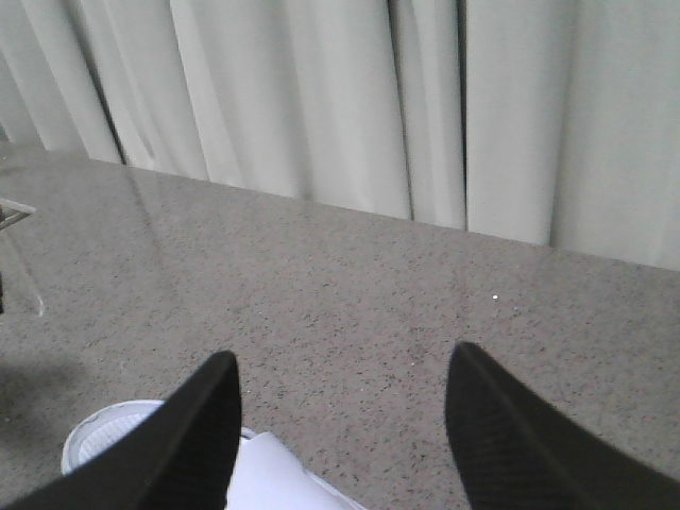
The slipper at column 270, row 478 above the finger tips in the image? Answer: no
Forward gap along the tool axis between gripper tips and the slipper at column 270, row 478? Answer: ~121 mm
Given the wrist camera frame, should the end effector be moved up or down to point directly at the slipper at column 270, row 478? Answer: down
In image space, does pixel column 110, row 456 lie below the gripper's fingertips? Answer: yes
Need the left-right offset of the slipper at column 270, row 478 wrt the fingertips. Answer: 38 mm left
